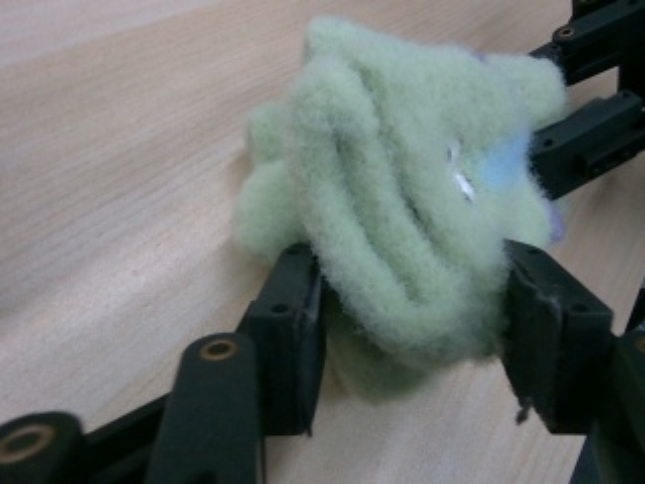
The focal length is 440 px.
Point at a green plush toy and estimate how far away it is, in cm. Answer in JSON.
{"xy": [392, 180], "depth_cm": 8.6}
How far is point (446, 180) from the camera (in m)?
0.088
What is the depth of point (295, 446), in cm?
10.4
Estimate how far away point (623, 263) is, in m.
0.195
